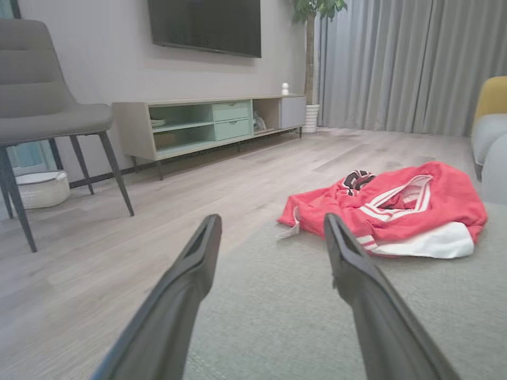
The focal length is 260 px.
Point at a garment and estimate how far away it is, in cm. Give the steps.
Pixel: (397, 211)
Opposite edges: (287, 201), (486, 213)
Size in the image = √((486 − 287)² + (213 − 201)²) = 199 px
Real size ≈ 27.2 cm
Distance from the camera = focal length × real size ÷ size in the image = 260 × 27.2 ÷ 199 = 35.5 cm
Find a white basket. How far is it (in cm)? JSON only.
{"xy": [41, 187], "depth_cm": 130.9}
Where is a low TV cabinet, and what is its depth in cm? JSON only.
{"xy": [208, 124], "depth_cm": 198.0}
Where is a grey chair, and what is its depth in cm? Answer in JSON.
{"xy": [17, 94], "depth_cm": 109.0}
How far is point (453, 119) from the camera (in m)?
3.08
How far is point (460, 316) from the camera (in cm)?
21.5
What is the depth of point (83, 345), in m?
0.63
